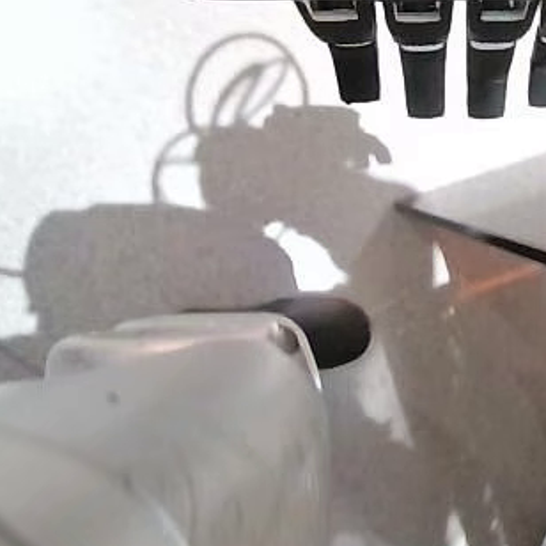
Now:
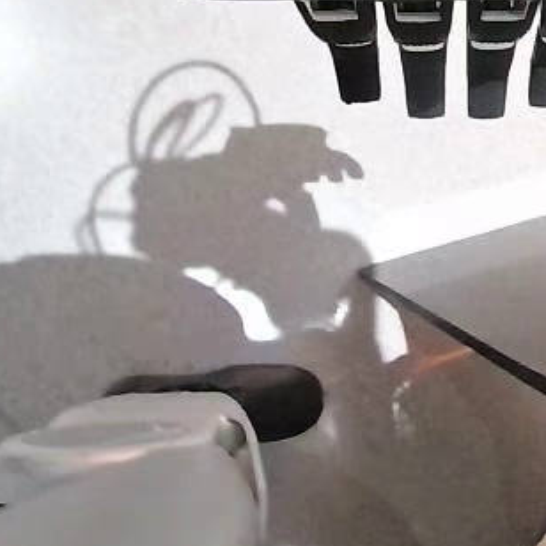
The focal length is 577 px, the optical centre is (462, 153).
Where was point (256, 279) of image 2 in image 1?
[297, 216]
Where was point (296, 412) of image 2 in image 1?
[345, 340]
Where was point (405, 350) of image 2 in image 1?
[448, 278]
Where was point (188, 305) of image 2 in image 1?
[235, 244]
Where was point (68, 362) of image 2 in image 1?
[128, 302]
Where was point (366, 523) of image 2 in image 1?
[421, 442]
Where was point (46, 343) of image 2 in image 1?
[106, 284]
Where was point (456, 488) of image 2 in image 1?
[506, 408]
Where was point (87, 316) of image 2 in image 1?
[142, 258]
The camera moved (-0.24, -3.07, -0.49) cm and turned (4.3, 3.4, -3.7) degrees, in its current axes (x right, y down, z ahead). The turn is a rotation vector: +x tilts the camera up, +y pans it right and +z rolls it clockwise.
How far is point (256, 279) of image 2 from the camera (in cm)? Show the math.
Same point in image 1: (297, 216)
Lens distortion: small
Corrected for the turn = (297, 216) rotated by (-4.3, -3.4, 3.7) degrees = (252, 250)
Parallax in y = 250 - 279 = -29 px
Pixels from centre = 250 - 153 = 97 px
Depth = (focal length × move down - pixels from centre × move ahead) / parallax = (577 × (-3.07) - 97 × (-0.49)) / (-29) = (-1771.39 - (-47.53)) / (-29) = -1723.86 / (-29) = 59.4 cm
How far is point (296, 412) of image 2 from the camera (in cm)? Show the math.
Same point in image 1: (345, 340)
Lens distortion: small
Corrected for the turn = (345, 340) rotated by (-4.3, -3.4, 3.7) degrees = (291, 383)
Parallax in y = 383 - 412 = -29 px
Pixels from centre = 383 - 153 = 230 px
Depth = (focal length × move down - pixels from centre × move ahead) / parallax = (577 × (-3.07) - 230 × (-0.49)) / (-29) = (-1771.39 - (-112.7)) / (-29) = -1658.69 / (-29) = 57.2 cm
